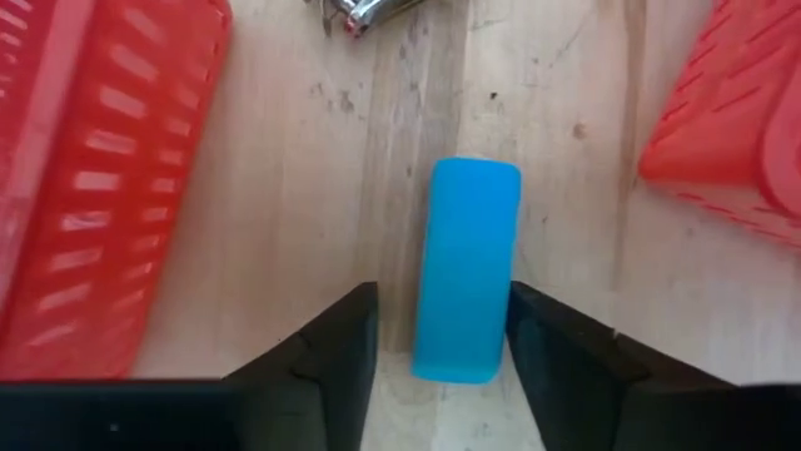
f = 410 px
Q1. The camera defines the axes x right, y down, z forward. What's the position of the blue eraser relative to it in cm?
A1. (1.4, 1.2, 8.9)

